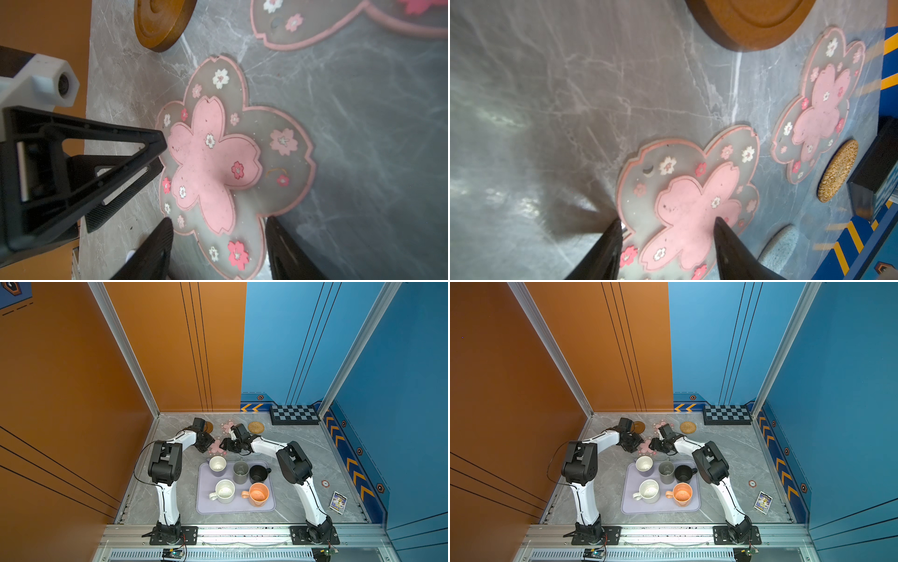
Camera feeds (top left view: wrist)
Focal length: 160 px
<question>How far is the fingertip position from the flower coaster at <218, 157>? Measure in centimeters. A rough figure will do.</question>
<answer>Around 4 cm.</answer>
